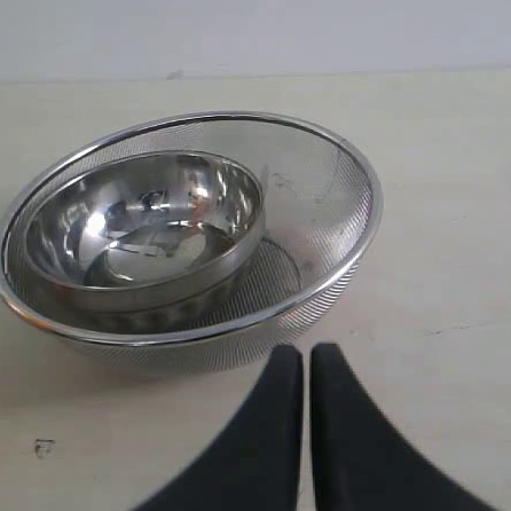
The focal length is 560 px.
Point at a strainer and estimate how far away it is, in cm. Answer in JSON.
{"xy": [324, 210], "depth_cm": 34.7}
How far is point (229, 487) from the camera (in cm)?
6.7
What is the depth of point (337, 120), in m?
0.509
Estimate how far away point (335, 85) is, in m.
0.572
